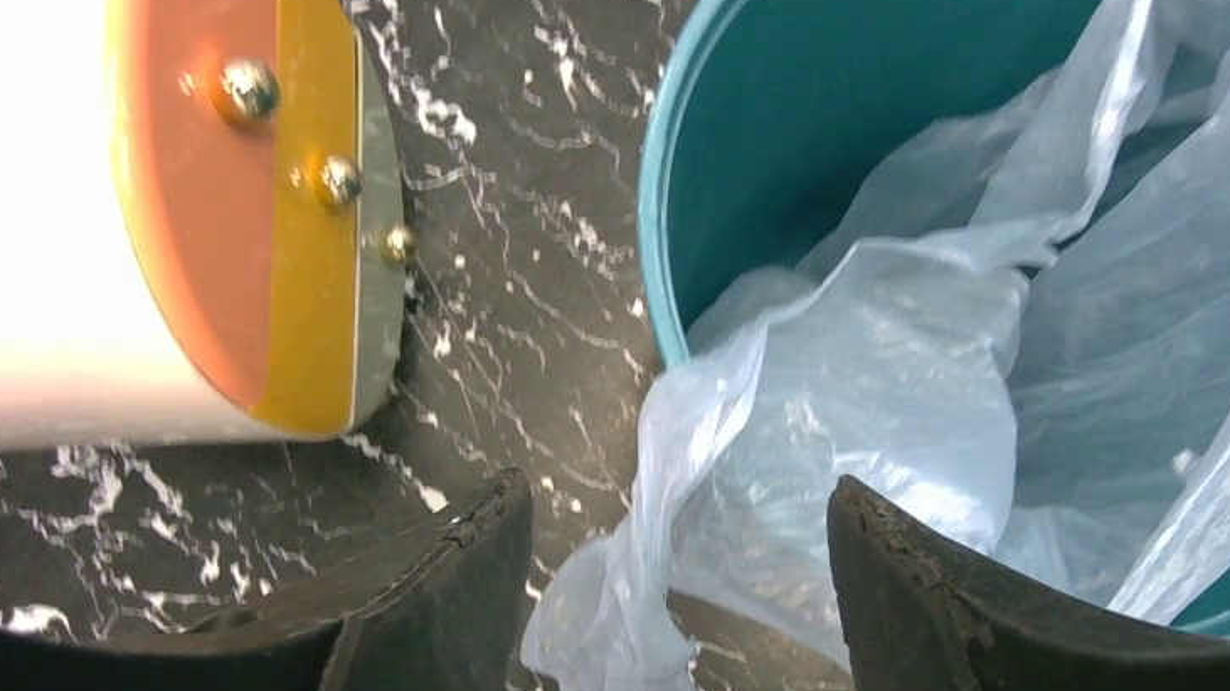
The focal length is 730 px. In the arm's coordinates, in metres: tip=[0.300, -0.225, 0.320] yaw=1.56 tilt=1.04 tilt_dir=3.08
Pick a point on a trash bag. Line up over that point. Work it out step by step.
Trash bag: pixel (1081, 409)
Where the gripper would land: (672, 487)
Error right in the image: about 0.161 m
Error up in the image: about 0.033 m
Image right, in the arm's axes = (cos(yaw), sin(yaw)) = (cos(1.56), sin(1.56)) = (0.011, 1.000)
Image up, in the arm's axes = (-sin(yaw), cos(yaw)) = (-1.000, 0.011)
Move = error right * image right + error up * image up = 0.161 * (0.011, 1.000) + 0.033 * (-1.000, 0.011) = (-0.031, 0.161) m
Target = tip + move = (0.300, -0.225) + (-0.031, 0.161) = (0.269, -0.064) m
Length of the move = sqrt((-0.031)^2 + 0.161^2) = 0.164 m
Already lined up (within 0.02 m)? 0.164 >= 0.02, so no
